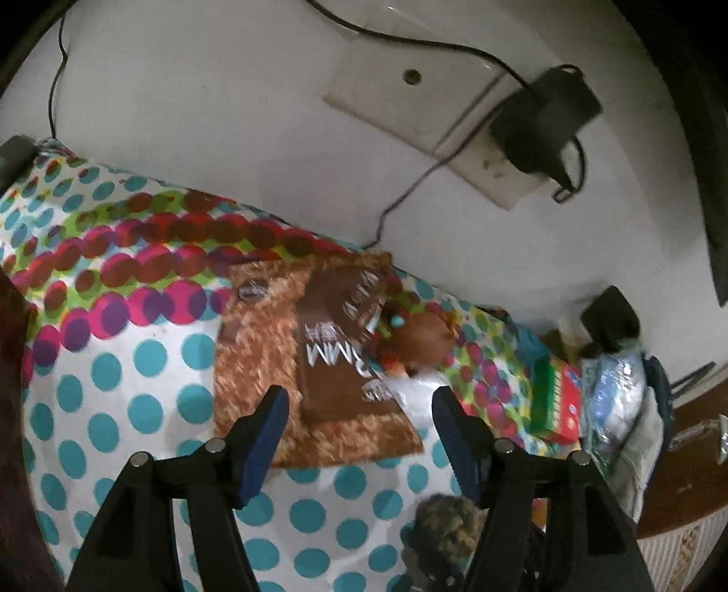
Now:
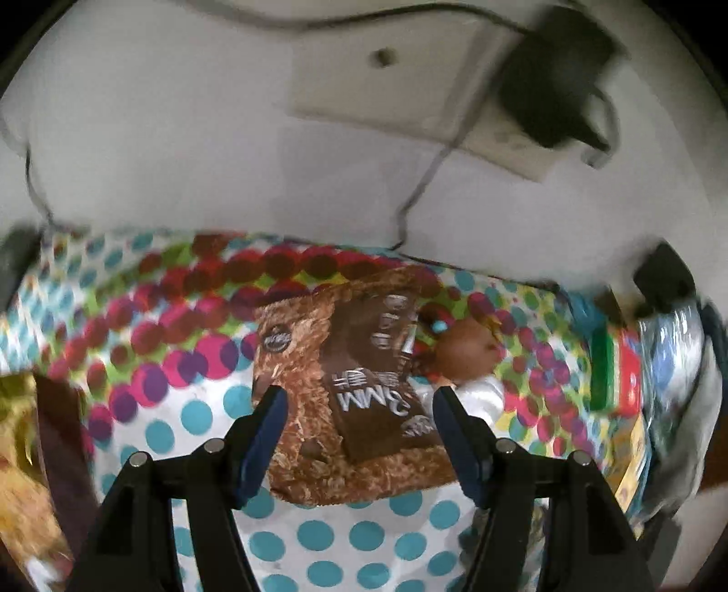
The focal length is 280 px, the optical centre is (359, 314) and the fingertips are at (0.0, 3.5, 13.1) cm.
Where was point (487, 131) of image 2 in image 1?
[477, 156]
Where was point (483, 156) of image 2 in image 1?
[466, 178]
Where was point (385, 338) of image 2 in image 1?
[353, 310]
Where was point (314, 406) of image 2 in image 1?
[279, 356]
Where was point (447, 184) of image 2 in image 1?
[429, 196]
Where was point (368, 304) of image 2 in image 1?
[344, 275]
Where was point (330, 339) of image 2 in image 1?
[304, 300]
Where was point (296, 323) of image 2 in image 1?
[274, 279]
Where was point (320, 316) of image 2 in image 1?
[296, 279]
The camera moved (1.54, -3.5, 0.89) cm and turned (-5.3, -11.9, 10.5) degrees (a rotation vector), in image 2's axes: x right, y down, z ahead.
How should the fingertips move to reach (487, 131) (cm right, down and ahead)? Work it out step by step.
Same point in image 1: (477, 156)
Lens distortion: large, but it has little effect on this depth
With the camera's turn undone = (477, 156) rotated by (5.3, 11.9, -10.5) degrees = (523, 70)
Disparity in y = 70 - 131 = -61 px
Pixels from centre = 70 - 314 = -244 px
Depth = (focal length · move down - pixels from centre · move ahead) / disparity = (280 · (-3.5) - (-244) · 0.89) / (-61) = (-980 - (-217.16)) / (-61) = -762.84 / (-61) = 12.5 cm
Right of the camera ≈ 7.5 cm
Down from the camera ≈ -10.7 cm
From the fingertips = (right, down, depth) - fingertips = (7.5, -10.7, 12.5) - (0.0, 3.5, 13.1) = (7.5, -14.2, -0.6) cm
Between the fingers? no
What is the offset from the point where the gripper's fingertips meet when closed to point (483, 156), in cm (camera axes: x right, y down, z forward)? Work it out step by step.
Same point in image 1: (466, 178)
Lens distortion: large, but it has little effect on this depth
With the camera's turn undone = (466, 178) rotated by (5.3, 11.9, -10.5) degrees = (513, 101)
Disparity in y = 101 - 156 = -55 px
Pixels from centre = 101 - 314 = -213 px
Depth = (focal length · move down - pixels from centre · move ahead) / disparity = (280 · (-3.5) - (-213) · 0.89) / (-55) = (-980 - (-189.57)) / (-55) = -790.43 / (-55) = 14.4 cm
Right of the camera ≈ 7.9 cm
Down from the camera ≈ -10.0 cm
From the fingertips = (right, down, depth) - fingertips = (7.9, -10.0, 14.4) - (0.0, 3.5, 13.1) = (7.9, -13.5, 1.3) cm
Between the fingers? no
